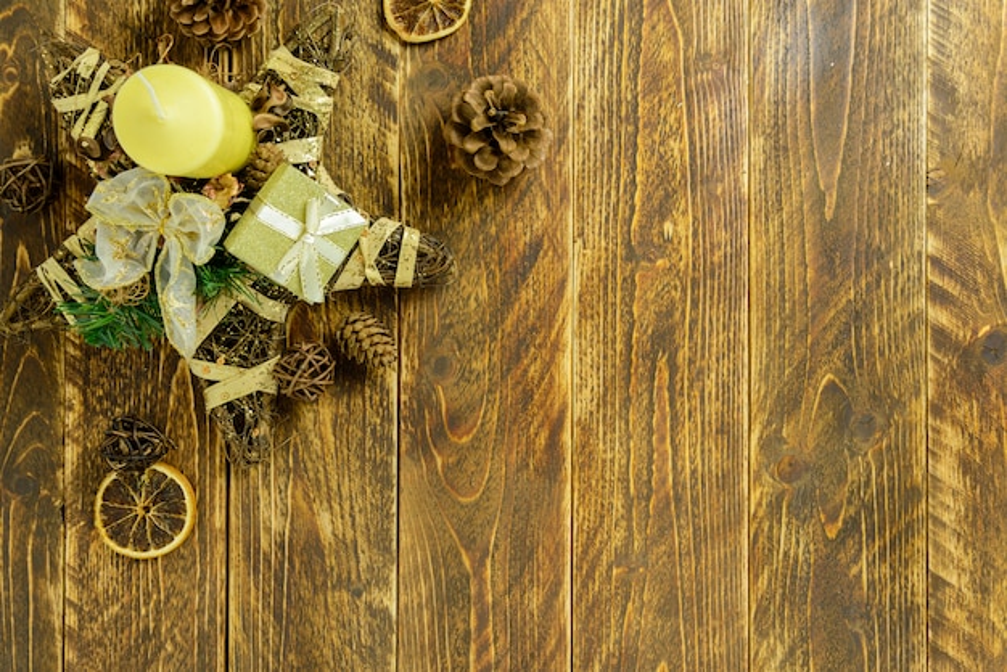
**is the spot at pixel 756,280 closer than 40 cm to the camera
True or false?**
False.

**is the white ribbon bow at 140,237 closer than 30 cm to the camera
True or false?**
False.

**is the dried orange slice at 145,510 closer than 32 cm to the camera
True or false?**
False.

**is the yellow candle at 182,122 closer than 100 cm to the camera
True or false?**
True.

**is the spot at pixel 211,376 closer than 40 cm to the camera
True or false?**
False.

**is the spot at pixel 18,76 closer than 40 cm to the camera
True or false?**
False.

